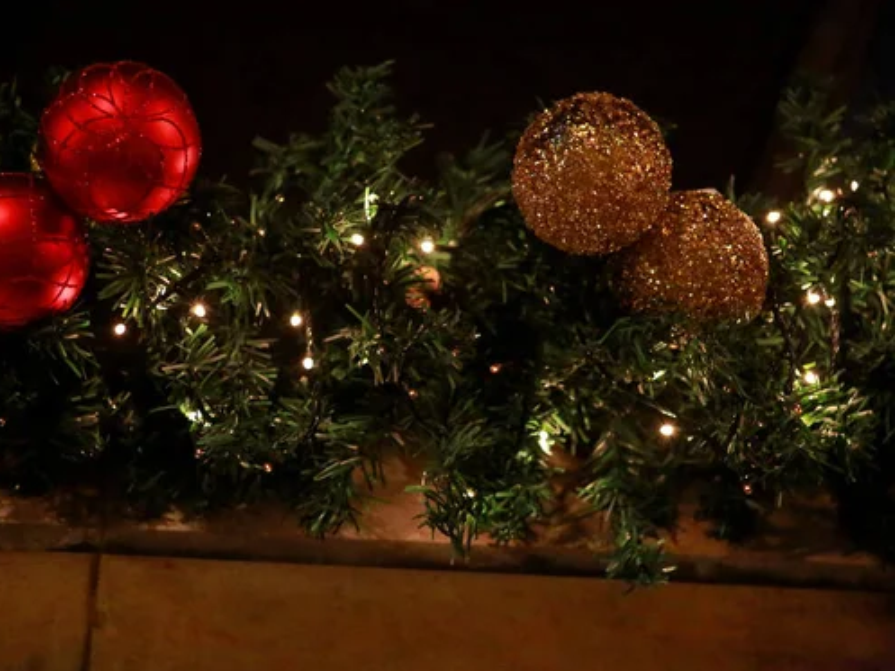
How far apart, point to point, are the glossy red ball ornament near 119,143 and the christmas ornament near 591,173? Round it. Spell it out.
Twenty-four centimetres.
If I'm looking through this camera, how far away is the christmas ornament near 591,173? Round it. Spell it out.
Eighty-seven centimetres.
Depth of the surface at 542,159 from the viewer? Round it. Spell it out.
Eighty-eight centimetres.
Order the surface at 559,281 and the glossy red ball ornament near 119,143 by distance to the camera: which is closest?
The glossy red ball ornament near 119,143.
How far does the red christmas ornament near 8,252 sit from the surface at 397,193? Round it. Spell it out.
Twenty-three centimetres.
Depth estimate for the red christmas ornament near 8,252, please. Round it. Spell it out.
Eighty-two centimetres.
